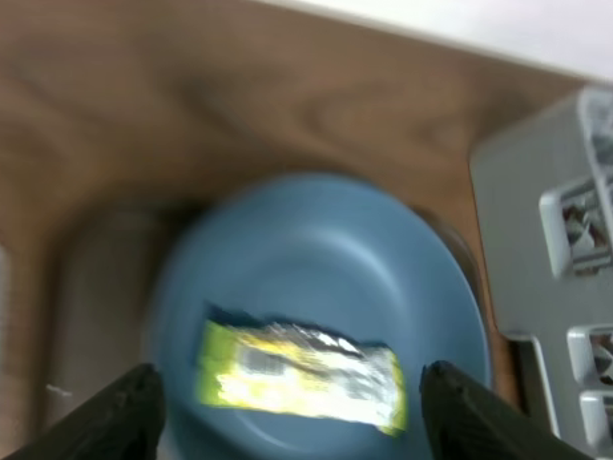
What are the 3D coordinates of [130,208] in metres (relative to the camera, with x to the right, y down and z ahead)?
(-0.108, -0.013, 0.262)

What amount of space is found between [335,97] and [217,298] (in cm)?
18.9

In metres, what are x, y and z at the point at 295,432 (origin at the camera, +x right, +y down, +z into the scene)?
(-0.007, 0.123, 0.260)

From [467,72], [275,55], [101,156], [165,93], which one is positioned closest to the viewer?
[101,156]

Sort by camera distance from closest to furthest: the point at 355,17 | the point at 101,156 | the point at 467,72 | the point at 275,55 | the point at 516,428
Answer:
the point at 516,428 → the point at 101,156 → the point at 275,55 → the point at 355,17 → the point at 467,72

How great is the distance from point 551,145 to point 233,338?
0.261 metres

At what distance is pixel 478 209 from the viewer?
0.371 m

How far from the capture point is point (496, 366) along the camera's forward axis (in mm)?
337

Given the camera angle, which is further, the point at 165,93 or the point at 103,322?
the point at 165,93

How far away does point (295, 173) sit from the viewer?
0.315 meters

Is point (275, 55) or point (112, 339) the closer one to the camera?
point (112, 339)

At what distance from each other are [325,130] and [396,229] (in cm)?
10.1

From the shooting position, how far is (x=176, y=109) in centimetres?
29.2

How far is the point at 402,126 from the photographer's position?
0.367m

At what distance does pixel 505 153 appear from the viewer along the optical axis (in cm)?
35.2

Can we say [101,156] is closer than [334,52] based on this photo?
Yes

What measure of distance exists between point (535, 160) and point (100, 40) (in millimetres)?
321

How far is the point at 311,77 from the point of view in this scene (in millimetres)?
344

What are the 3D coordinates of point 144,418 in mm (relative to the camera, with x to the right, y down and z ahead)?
(-32, 38, 84)

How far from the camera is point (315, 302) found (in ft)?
0.942

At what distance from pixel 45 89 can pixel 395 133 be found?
256 mm

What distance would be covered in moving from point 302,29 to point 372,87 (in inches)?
2.93

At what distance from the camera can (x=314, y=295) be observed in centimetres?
28.8
